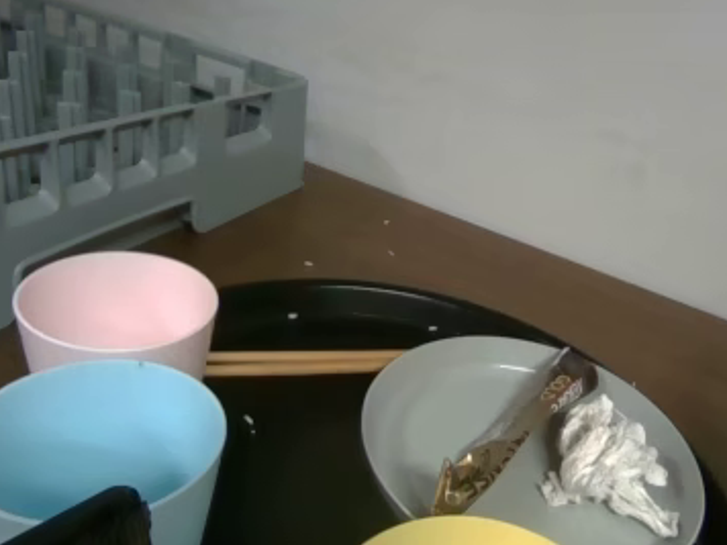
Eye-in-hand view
Prompt: Which is farther out, the blue cup located at (x=90, y=458) or point (x=693, y=513)? Answer in a sentence.
Response: Comparing point (x=693, y=513) and the blue cup located at (x=90, y=458), the more distant object is point (x=693, y=513).

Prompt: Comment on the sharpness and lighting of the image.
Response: The image is somewhat soft and a little dim, but the main objects are still easy to make out.

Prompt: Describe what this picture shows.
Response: A black round tray on a brown surface holds pink and blue cups, a pair of chopsticks, part of something yellow, and a grey plate with a used wrapper and a crumpled white tissue, with a grey plastic rack behind it.

Prompt: How long would a straight line from point (x=519, y=384) to point (x=11, y=96) be? Answer in a sentence.
Response: The vector from point (x=519, y=384) to point (x=11, y=96) has a length of 454 millimeters.

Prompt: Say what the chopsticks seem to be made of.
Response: The chopsticks seem to be made of wood.

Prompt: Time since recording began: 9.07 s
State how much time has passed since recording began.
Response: 9.07 s

Prompt: need distance the blue cup located at (x=90, y=458) to point (x=693, y=513)
Answer in a sentence.
Response: The segment joining the blue cup located at (x=90, y=458) and point (x=693, y=513) has a length of 278 millimeters.

Prompt: Point (x=487, y=121) from point (x=333, y=103), distance? Answer in a sentence.
Response: Point (x=333, y=103) lies at a distance from point (x=487, y=121) of about 168 millimeters.

